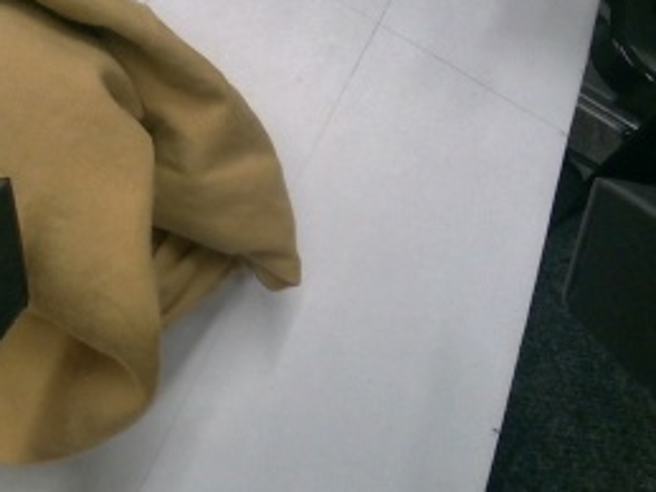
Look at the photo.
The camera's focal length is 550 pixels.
Where along the depth axis is the spot at pixel column 381, row 125, counting from the camera? 24.7 centimeters
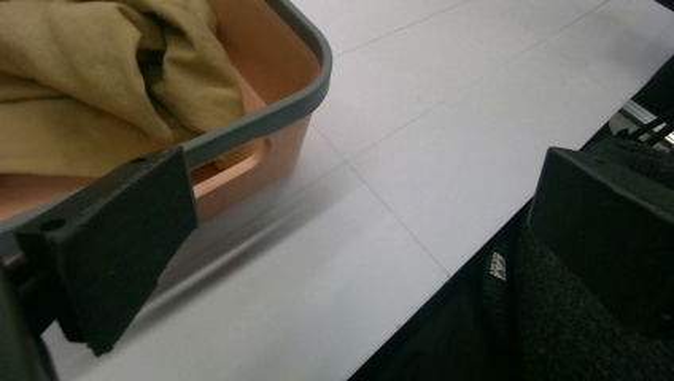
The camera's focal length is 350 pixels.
Where along the depth axis is the cloth @ column 96, row 72, counting from the camera? 15.2 centimeters
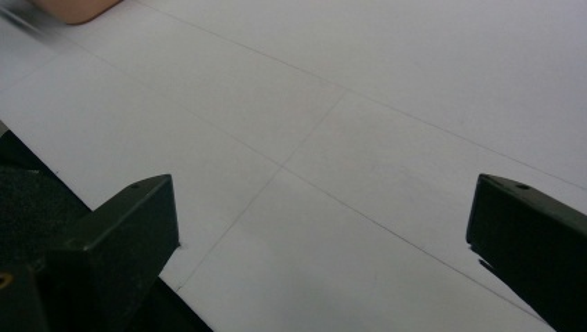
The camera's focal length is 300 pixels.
Where along the depth axis is the spot at pixel column 38, row 72, counting from the camera? 32.2 centimeters
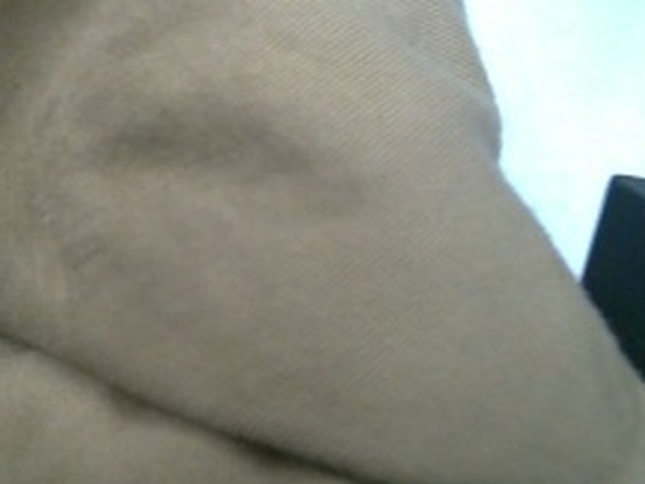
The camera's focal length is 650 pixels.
Where along the depth axis is the spot at pixel column 616, row 265, counting from the camera? 9.3 centimeters
